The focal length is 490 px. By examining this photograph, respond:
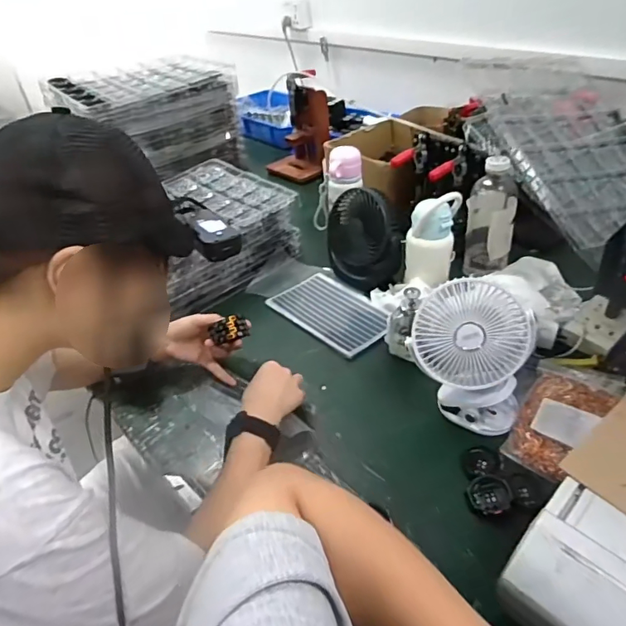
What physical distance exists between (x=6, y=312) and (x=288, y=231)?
2.124 feet

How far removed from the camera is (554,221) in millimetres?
772

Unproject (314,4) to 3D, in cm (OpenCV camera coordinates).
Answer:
(0.7, -99.2, 157.8)

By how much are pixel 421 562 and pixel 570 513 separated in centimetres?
18.4

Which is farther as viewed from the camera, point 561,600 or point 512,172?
point 512,172

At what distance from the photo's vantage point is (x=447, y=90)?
132.9cm

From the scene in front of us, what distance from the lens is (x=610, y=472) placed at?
1.485 feet

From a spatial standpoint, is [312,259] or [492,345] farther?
[312,259]

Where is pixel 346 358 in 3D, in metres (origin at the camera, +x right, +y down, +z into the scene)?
(0.057, 0.076, 0.815)

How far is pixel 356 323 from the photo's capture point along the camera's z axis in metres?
0.86

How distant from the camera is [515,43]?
1170 millimetres

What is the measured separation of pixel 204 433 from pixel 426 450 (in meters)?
0.32

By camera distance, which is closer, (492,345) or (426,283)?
(492,345)

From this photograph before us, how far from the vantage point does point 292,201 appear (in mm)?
990

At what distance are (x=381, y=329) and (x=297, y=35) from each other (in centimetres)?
128.3

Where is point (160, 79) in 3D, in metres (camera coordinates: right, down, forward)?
(-0.403, -0.621, 1.318)

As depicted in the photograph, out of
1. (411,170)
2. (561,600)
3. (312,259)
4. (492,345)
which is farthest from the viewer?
(312,259)

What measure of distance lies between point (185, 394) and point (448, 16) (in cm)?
121.1

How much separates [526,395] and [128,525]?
557 millimetres

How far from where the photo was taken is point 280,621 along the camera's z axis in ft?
0.83

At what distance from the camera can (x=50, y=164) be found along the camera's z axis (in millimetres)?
439

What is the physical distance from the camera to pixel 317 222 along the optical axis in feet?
3.60

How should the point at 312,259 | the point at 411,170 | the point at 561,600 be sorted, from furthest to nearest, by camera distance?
1. the point at 312,259
2. the point at 411,170
3. the point at 561,600
